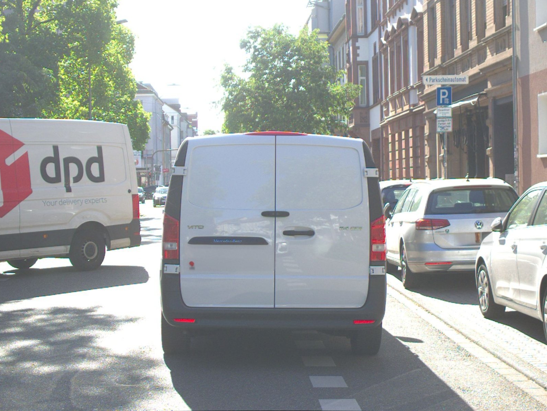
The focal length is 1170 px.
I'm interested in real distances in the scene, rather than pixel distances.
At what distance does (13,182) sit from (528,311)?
974 cm

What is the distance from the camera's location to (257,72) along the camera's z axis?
49.9 metres

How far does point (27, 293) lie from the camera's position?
16292mm

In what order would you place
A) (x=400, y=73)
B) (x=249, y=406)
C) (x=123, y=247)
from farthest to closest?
(x=400, y=73) → (x=123, y=247) → (x=249, y=406)

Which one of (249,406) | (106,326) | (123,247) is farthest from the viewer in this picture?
(123,247)

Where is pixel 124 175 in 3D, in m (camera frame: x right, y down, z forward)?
(-2.58, -0.51, 20.22)

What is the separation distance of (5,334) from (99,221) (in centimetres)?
782

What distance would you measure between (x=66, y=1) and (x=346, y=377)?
46.1 meters

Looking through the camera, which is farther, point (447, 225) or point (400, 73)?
point (400, 73)

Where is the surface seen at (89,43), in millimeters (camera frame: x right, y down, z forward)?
(-8446, -7372, 53606)

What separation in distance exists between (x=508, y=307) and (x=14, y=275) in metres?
9.96

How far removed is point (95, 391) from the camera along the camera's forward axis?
855cm

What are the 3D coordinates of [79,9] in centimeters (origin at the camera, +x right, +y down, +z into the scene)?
(-802, -802, 4831)

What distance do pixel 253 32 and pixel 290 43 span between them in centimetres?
255

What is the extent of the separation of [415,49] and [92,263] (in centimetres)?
2892

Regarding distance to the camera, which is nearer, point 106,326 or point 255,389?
point 255,389

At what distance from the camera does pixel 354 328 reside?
30.0 feet

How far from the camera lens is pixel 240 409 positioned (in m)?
7.74

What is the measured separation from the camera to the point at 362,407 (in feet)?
26.1

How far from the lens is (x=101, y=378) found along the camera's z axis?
9005 mm

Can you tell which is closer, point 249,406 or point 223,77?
point 249,406

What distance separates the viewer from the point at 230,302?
918cm

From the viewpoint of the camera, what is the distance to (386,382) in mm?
8935
